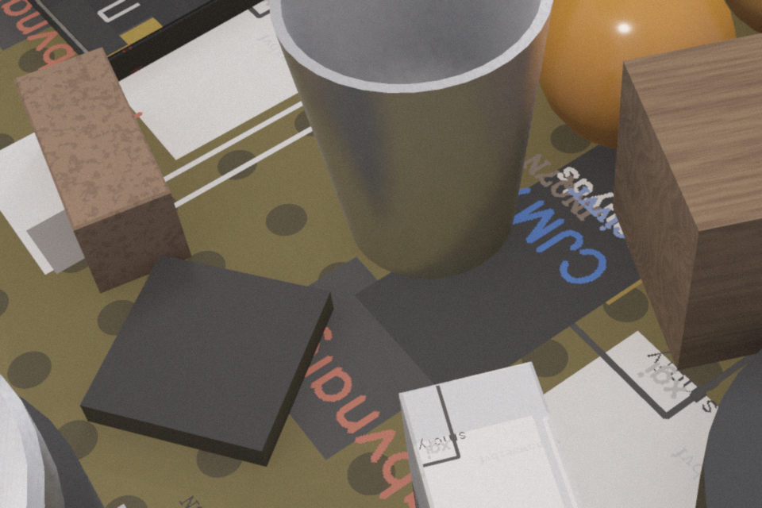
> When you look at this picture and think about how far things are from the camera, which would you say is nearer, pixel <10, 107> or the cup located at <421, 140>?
The cup located at <421, 140>.
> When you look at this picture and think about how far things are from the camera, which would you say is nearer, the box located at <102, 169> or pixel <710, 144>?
Pixel <710, 144>.
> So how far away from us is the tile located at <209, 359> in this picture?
Roughly 38 centimeters.
